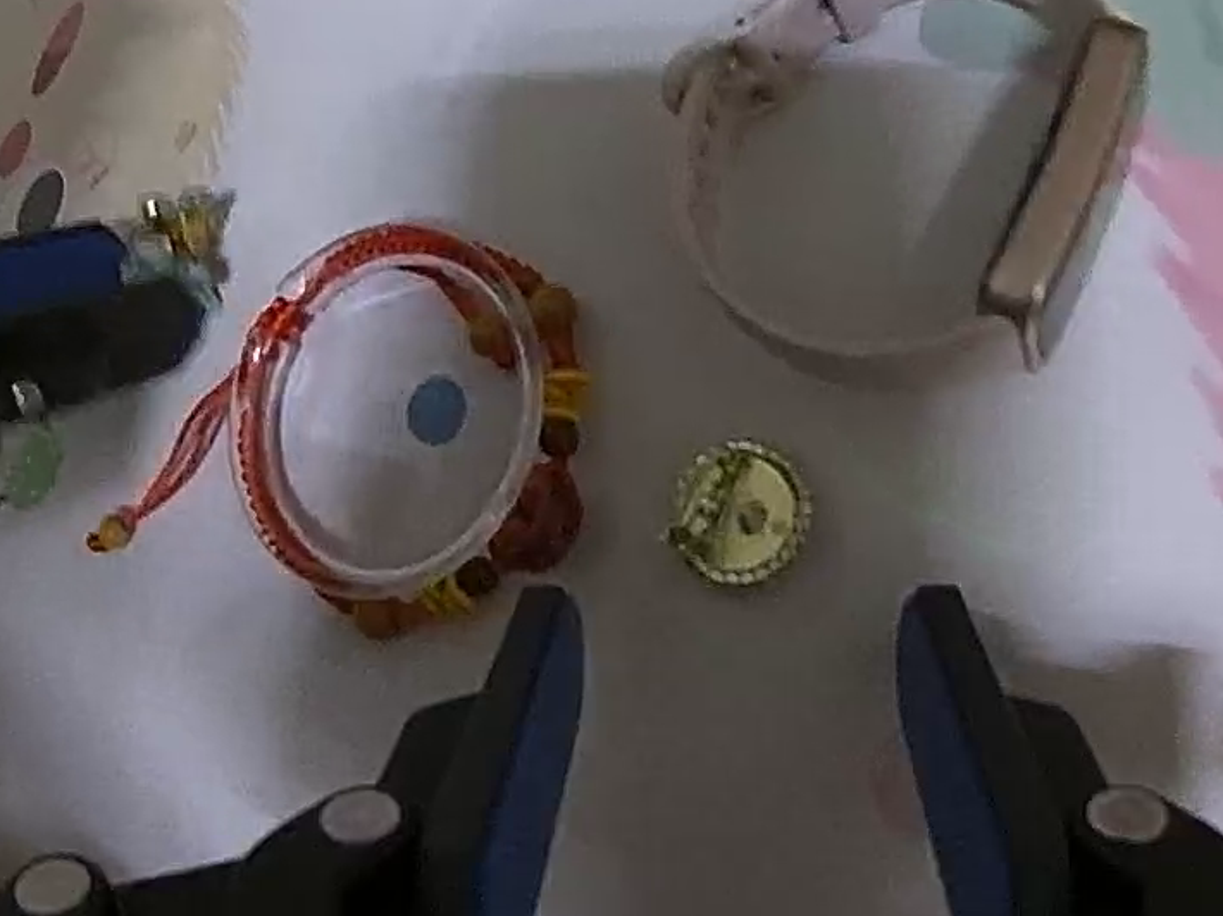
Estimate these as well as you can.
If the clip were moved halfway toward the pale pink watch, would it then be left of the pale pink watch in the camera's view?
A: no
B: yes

B

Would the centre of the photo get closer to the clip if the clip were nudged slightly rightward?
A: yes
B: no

A

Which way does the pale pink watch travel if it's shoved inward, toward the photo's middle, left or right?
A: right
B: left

B

